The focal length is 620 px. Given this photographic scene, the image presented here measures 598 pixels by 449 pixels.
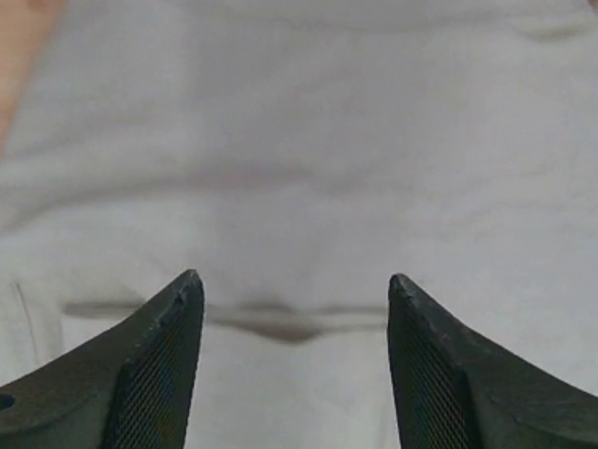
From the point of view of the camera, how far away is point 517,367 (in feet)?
0.304

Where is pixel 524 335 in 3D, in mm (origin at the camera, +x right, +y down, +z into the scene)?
(119, 58, 330)

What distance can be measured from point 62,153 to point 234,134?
7.4 centimetres

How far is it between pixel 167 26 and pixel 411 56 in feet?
0.354

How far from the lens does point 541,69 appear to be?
289 mm

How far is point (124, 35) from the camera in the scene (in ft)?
0.841

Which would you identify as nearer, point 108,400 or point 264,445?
point 108,400

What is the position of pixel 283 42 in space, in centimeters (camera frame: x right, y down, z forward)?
(-0.7, -7.9, 26.7)

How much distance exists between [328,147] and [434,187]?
56 mm

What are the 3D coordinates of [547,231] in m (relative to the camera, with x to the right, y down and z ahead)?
(0.127, 0.004, 0.315)

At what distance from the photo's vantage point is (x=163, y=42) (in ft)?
0.851

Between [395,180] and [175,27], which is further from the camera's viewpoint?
[395,180]

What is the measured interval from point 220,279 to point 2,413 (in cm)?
22.3

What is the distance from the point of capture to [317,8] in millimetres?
265

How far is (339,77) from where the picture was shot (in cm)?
27.5

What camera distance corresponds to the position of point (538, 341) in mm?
332

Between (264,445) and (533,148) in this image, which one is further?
(264,445)

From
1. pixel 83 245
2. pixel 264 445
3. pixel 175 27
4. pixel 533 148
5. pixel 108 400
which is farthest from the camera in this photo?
pixel 264 445

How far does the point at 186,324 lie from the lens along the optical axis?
0.126 meters

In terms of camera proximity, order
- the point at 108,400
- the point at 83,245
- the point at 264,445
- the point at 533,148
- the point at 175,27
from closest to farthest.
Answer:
1. the point at 108,400
2. the point at 175,27
3. the point at 83,245
4. the point at 533,148
5. the point at 264,445

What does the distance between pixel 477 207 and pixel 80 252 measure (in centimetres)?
18.9

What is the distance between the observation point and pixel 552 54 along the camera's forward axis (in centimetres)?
28.8

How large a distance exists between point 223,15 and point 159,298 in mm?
167
